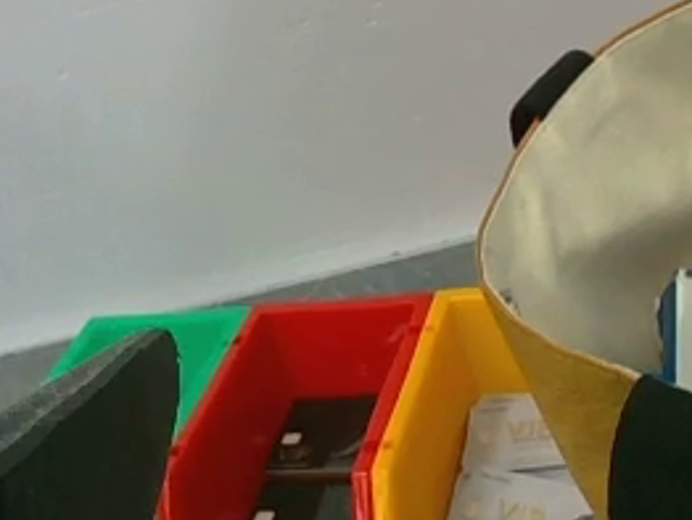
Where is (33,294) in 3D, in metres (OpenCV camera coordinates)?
(-0.248, 0.027, 0.869)

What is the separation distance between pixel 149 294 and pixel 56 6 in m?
0.24

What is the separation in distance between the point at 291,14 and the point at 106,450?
0.64 metres

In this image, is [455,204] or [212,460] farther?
[455,204]

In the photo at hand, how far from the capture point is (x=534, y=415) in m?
0.59

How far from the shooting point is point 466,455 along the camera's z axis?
1.901 feet

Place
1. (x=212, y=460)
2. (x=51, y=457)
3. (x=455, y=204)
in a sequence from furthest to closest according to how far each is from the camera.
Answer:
(x=455, y=204), (x=212, y=460), (x=51, y=457)

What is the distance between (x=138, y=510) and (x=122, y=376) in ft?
0.06

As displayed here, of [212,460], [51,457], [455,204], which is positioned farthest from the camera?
[455,204]

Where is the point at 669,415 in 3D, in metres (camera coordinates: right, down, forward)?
(0.078, 0.037, 0.242)

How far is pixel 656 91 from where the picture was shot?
13.95 inches

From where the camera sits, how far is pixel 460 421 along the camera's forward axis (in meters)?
0.59

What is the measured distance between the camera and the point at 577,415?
27.7cm

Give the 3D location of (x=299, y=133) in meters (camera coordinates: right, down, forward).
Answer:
(-0.033, -0.095, 0.782)

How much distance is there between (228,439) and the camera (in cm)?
59.9

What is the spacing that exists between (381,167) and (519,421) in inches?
10.69

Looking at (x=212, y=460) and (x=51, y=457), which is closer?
(x=51, y=457)

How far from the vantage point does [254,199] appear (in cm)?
81.3

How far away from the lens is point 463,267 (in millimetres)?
765

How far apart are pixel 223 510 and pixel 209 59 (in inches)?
12.99

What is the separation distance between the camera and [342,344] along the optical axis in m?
0.63

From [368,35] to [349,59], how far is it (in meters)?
0.02
